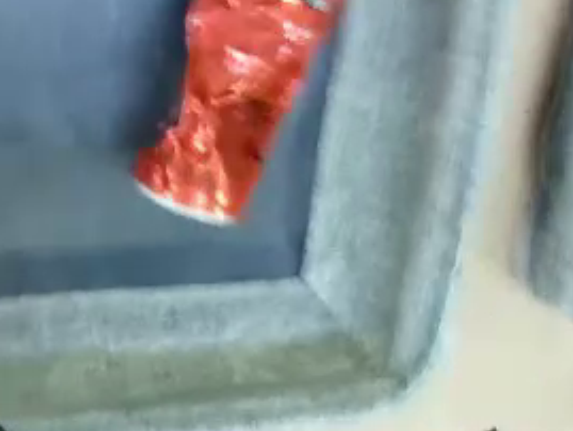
Is the camera closer to point (331, 156) than to the red can near (243, 58)?
nope
What is the depth value of point (24, 184) in mm?
317 mm
How far is point (24, 152) from me, looking through this camera in mm?
312 mm
Measure point (331, 156) to the red can near (243, 58), straight line. In mm, please.
84 mm
Looking at this photo, is point (544, 101) or point (9, 11) farther from where the picture was taken?
point (544, 101)
How far away does point (514, 97) sit from the point where this was shot in mm?
385 mm
